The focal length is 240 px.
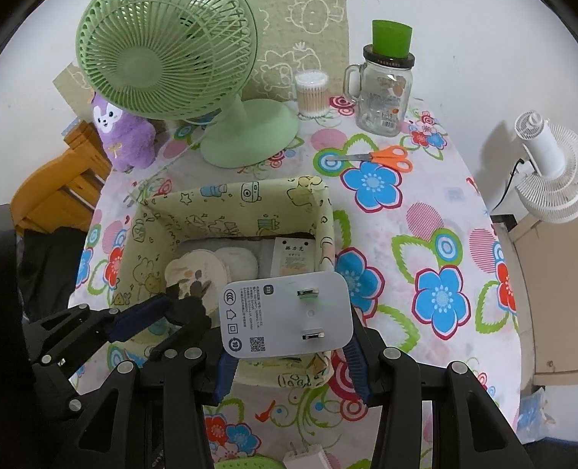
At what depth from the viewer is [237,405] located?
0.663 ft

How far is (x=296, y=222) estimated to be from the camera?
23.5 cm

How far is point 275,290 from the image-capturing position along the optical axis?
0.08m

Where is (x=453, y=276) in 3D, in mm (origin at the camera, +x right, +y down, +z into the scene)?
(197, 48, 228)

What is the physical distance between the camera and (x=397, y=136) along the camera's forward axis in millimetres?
339

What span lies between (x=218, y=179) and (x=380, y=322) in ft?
0.98

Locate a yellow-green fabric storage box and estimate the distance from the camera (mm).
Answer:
[233, 209], 221 mm

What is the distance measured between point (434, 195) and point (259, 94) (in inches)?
14.56

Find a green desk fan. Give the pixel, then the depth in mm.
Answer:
[169,65], 153 mm

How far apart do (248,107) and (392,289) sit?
0.38 m

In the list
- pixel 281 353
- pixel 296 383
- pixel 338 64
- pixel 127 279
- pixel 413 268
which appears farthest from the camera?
pixel 338 64

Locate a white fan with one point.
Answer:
[554,171]

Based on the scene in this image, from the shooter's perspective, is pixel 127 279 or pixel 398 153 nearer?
pixel 127 279

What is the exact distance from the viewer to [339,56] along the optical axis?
1.106ft

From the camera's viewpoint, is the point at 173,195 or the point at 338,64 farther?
the point at 338,64

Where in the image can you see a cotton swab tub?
[312, 93]

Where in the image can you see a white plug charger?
(287, 316)

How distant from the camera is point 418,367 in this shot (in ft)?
0.20

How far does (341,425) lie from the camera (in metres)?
0.18

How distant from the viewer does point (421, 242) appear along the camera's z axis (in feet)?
0.83

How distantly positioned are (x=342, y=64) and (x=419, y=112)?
0.567 feet

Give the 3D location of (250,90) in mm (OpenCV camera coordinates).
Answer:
(-77, -289, 400)
